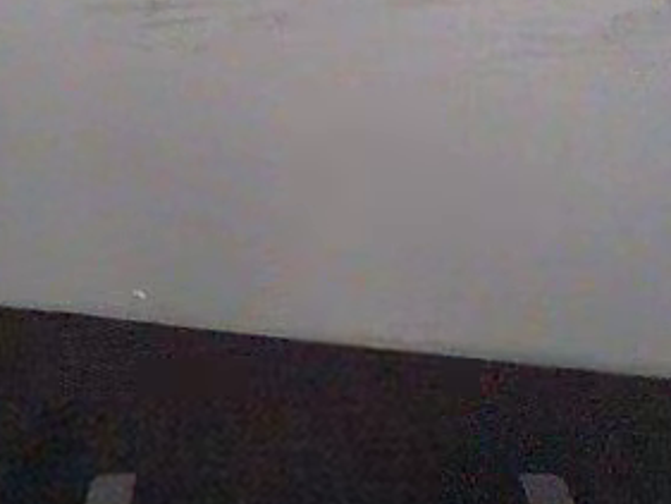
measured depth of pixel column 462, row 27 ... 0.39 m
3D dist pixel column 614, row 232 to pixel column 156, row 302 ... 0.23 m
pixel column 368, row 187 camera depth ... 0.43 m
depth to pixel column 268, row 17 ... 0.40 m
pixel column 268, row 17 distance from pixel column 462, row 27 ... 0.08 m
